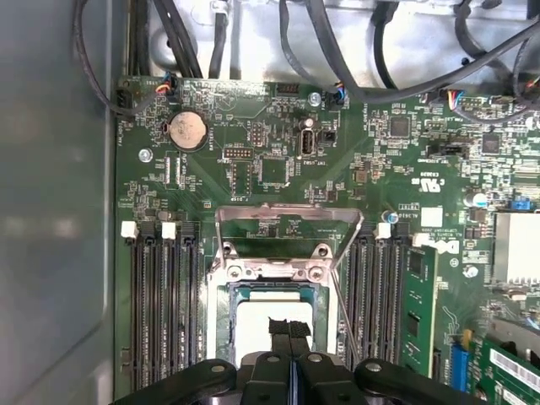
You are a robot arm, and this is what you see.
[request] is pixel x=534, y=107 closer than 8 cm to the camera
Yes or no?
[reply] no
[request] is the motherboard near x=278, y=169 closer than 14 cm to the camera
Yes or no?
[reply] no
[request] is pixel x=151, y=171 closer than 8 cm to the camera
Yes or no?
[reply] no
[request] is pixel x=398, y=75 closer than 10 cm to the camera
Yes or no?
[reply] no
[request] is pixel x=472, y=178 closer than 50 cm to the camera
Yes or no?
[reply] yes
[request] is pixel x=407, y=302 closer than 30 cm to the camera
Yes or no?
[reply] yes
